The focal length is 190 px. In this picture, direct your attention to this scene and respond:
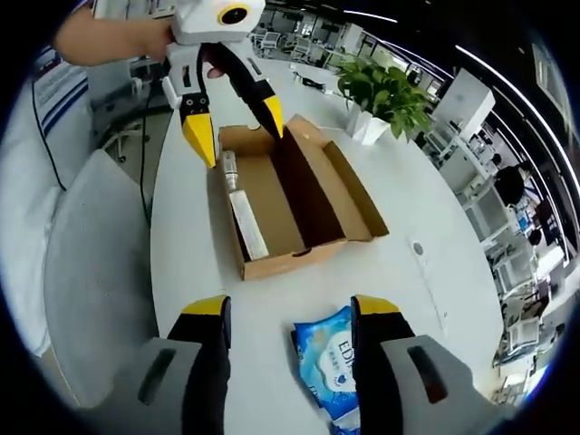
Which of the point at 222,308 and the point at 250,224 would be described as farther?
the point at 250,224

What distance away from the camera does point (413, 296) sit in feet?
1.14

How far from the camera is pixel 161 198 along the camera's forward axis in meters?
0.32

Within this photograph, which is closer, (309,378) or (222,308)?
(222,308)

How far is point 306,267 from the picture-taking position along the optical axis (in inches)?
13.01

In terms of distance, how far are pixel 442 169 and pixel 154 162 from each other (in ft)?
12.41

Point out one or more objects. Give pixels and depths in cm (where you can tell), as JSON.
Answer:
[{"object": "blue wipes pack", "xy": [333, 361], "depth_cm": 21.3}, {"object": "brown shoe box", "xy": [283, 260], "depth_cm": 25.0}, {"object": "small tube", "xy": [228, 168], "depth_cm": 36.9}, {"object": "grey chair", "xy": [91, 272]}, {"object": "white table", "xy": [186, 263], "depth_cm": 27.7}, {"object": "potted plant", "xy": [385, 91], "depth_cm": 40.9}]

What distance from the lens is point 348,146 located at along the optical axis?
60.3 cm

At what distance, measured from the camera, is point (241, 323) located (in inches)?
9.88

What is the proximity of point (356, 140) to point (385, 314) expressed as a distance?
27.03 inches

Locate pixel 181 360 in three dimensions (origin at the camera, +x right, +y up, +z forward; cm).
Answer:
(-3.9, -5.1, 4.4)

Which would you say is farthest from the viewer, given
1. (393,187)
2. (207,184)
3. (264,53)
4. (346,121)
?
(264,53)

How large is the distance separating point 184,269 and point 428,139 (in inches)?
138.96

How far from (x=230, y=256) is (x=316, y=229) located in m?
0.16

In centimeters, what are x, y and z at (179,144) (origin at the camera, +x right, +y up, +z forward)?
(-29.4, 18.6, 41.7)

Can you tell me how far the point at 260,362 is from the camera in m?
0.22

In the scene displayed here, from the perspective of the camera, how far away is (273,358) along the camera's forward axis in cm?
23.0

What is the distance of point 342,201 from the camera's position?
38.8 cm
